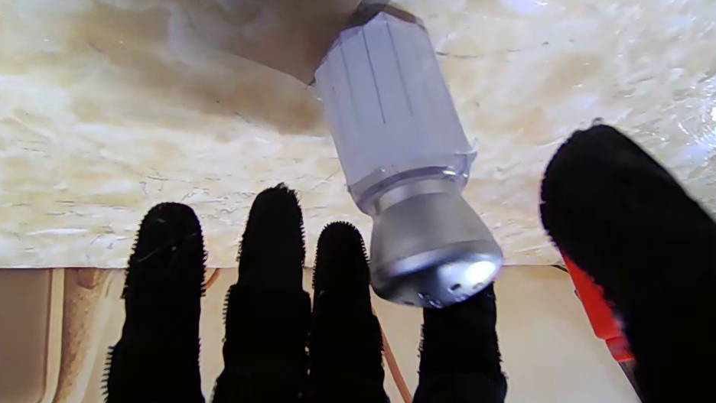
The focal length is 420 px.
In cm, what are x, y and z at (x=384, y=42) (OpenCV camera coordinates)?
(0.8, -5.1, 13.3)

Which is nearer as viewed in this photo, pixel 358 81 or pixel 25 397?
pixel 358 81

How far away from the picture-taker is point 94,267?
29.4cm

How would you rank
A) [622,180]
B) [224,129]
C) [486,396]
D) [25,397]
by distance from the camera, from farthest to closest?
[25,397] > [224,129] > [486,396] > [622,180]

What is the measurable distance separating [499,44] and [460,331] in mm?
114

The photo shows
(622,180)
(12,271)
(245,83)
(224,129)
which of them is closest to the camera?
(622,180)

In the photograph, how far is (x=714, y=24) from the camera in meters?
0.18

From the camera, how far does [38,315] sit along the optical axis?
25.9 cm

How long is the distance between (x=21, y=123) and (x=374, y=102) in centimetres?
13.4

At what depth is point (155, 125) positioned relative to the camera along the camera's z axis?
17.1 cm

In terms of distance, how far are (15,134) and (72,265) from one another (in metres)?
0.15

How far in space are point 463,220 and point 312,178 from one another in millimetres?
139

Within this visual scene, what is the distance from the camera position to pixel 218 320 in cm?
32.6

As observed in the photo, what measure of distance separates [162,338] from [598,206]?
0.320 feet

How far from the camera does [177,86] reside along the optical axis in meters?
0.15

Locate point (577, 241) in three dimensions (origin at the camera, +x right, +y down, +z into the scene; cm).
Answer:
(3.6, 0.6, 6.8)

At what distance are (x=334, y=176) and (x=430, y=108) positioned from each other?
0.415 ft

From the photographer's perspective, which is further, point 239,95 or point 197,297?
point 239,95

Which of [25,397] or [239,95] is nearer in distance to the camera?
[239,95]

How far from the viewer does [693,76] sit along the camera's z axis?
0.713 ft

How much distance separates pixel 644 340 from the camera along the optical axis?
5.6 cm

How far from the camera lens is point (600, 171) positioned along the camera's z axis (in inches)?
2.64

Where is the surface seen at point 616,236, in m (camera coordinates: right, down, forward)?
(0.039, 0.005, 0.062)
